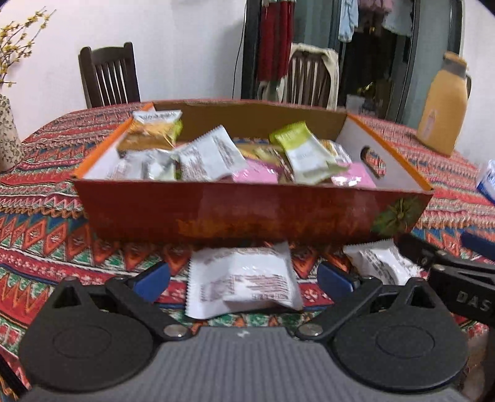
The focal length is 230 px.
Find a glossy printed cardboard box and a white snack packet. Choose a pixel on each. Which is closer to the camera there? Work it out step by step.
Glossy printed cardboard box: at (247, 213), depth: about 17.2 cm
White snack packet: at (243, 283), depth: about 14.3 cm
Depths: 14.3 < 17.2
Closer: white snack packet
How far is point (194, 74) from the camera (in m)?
1.64
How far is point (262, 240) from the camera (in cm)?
19.6
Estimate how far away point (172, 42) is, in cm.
143.0
